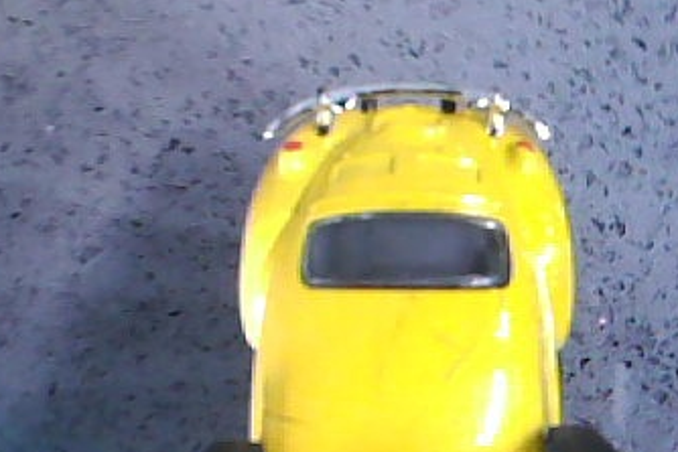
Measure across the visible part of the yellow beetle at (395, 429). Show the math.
Physical size ~ 3.3 cm
Edge pixels: (252, 429), (545, 429)
Apparent size = 545 - 252 = 293 px
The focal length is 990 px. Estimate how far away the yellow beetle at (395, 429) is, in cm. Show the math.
Depth = focal length * physical size / apparent size = 990 * 3.3 / 293 = 11.2 cm
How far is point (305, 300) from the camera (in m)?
0.114
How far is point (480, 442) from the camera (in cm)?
11.0
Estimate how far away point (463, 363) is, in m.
0.111
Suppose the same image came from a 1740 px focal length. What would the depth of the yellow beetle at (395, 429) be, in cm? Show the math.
Depth = focal length * physical size / apparent size = 1740 * 3.3 / 293 = 19.6 cm
